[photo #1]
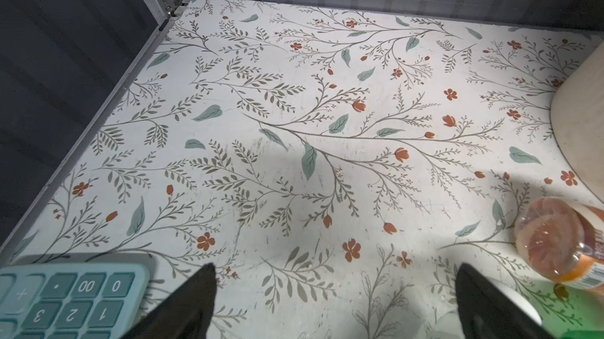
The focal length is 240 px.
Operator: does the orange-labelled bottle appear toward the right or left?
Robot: right
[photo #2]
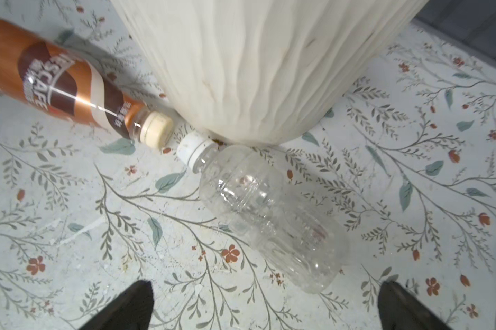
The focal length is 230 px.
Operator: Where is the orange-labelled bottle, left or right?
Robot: left
